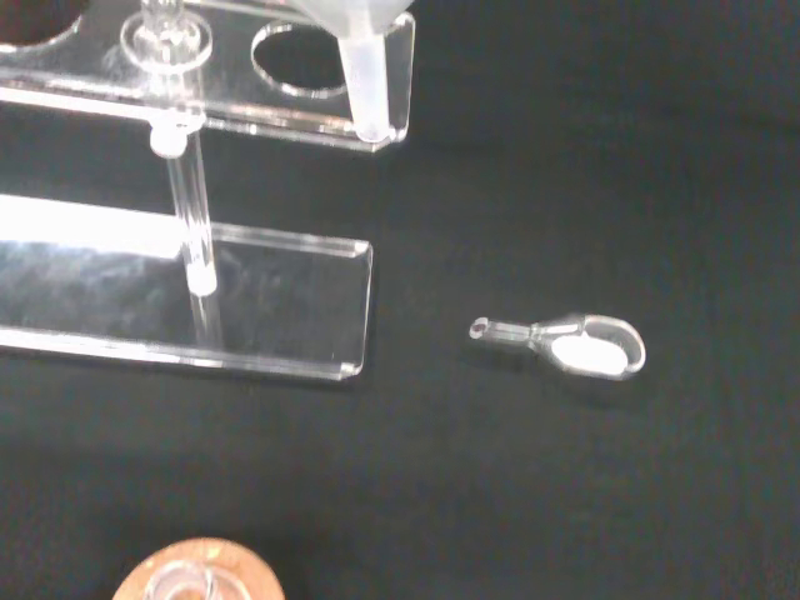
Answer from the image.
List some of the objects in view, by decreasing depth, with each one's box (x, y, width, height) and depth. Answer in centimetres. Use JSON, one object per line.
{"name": "clear acrylic rack", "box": [0, 0, 415, 380], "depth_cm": 45.1}
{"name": "clear glass tube", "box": [162, 131, 56, 167], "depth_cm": 36.7}
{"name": "round cork stand", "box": [112, 539, 173, 61], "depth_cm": 34.7}

